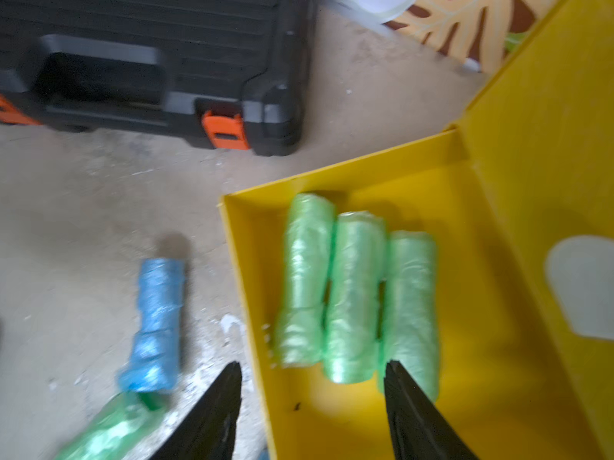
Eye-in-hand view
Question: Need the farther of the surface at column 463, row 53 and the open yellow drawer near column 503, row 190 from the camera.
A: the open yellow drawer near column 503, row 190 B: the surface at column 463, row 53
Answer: B

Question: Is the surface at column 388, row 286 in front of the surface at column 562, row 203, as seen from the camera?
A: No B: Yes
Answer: A

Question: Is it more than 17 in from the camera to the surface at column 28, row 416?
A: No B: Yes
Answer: A

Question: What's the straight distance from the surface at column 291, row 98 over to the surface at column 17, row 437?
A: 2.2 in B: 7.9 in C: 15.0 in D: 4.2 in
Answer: C

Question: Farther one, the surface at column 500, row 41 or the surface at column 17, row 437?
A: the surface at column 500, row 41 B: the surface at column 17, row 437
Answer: A

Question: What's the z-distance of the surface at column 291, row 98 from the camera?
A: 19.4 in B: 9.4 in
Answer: B

